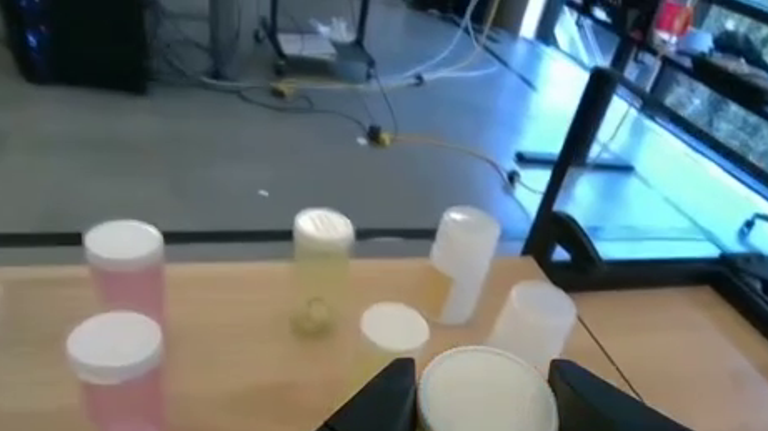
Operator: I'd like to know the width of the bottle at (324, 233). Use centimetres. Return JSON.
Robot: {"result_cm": 2.5}
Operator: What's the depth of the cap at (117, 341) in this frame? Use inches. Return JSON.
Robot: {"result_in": 6.7}
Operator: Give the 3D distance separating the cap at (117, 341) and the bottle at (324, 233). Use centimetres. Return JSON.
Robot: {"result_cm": 9.9}
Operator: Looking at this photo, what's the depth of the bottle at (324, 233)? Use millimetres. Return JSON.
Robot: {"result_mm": 244}
